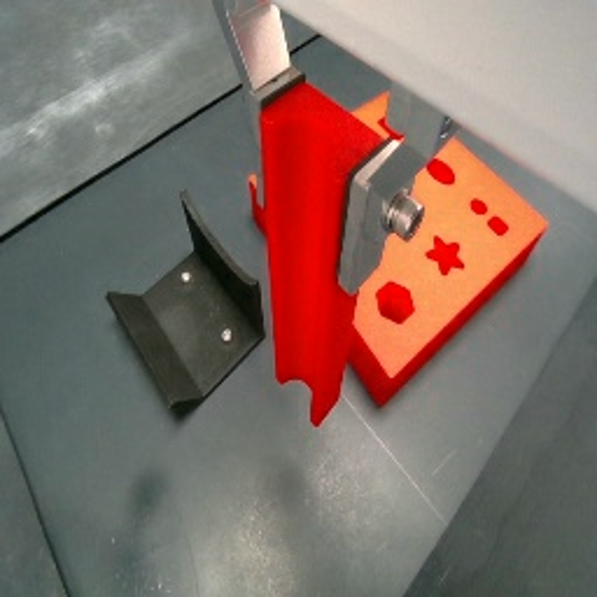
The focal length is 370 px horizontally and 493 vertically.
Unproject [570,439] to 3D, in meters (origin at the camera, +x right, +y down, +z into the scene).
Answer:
(0.223, 0.083, 0.289)

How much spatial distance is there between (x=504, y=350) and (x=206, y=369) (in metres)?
0.304

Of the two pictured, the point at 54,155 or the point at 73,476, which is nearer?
the point at 73,476

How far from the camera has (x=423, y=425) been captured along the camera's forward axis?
341mm

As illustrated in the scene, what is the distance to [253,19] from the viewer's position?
0.455 feet

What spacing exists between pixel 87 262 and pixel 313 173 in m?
0.363

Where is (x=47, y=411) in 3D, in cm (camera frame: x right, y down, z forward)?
(-23.5, 8.0, 34.8)

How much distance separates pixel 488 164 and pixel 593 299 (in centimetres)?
18.4

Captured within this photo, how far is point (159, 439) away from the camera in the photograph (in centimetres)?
33.7

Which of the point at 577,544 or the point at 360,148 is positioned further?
the point at 577,544

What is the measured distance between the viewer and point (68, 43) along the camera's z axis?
46.0 cm

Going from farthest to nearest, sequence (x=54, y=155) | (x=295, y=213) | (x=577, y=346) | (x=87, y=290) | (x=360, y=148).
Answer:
(x=54, y=155)
(x=87, y=290)
(x=577, y=346)
(x=295, y=213)
(x=360, y=148)

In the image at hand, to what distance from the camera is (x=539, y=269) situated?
0.417 meters

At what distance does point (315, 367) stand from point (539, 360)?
0.906 feet

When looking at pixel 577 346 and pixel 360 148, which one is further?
pixel 577 346

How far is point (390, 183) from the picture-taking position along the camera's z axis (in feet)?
0.396

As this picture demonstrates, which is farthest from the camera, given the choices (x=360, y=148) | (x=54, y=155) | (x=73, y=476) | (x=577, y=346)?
(x=54, y=155)

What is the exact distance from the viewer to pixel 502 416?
34.4 cm

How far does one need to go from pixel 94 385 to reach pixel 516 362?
42.4 centimetres

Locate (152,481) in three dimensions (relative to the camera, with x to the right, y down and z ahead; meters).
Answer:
(-0.123, 0.120, 0.321)

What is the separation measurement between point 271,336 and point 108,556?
0.662ft

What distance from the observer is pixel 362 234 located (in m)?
0.138

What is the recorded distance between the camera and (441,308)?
335 mm
